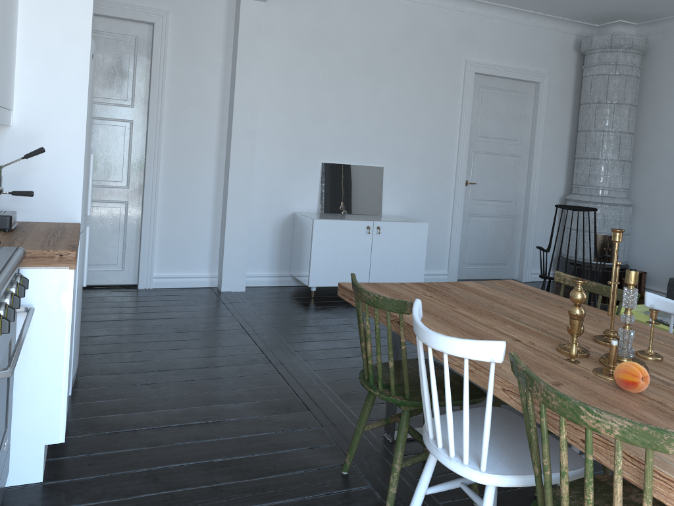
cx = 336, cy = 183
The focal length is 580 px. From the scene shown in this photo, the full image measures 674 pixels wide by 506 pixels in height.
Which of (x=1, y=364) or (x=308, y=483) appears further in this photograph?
(x=308, y=483)

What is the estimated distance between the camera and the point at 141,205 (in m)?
5.20

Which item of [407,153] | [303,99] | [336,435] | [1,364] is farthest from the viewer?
[407,153]

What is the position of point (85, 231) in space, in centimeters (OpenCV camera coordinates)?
(-149, 28, 343)

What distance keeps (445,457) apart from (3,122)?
2.20m

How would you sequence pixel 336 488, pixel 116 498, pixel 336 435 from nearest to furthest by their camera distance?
pixel 116 498
pixel 336 488
pixel 336 435

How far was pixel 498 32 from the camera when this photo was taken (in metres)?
6.51

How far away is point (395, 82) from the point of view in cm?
605

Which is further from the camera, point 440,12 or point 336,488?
point 440,12

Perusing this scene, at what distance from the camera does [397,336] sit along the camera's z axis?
2.69 metres

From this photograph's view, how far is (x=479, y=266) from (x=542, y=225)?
37.7 inches

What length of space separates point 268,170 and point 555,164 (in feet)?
11.7

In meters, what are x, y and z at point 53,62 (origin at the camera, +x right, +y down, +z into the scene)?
(-1.37, -0.58, 2.79)

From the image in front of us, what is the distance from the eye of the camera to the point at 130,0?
16.4 feet

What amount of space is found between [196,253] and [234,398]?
2.50 metres

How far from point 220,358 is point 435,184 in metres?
3.43

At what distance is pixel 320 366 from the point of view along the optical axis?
3.60 m

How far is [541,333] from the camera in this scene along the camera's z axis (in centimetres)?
214

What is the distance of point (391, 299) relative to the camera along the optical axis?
2.05m

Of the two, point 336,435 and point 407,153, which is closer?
point 336,435

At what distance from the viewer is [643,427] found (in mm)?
1140

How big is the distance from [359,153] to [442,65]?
4.49 ft

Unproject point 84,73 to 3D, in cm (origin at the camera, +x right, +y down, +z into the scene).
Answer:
(-124, -54, 285)
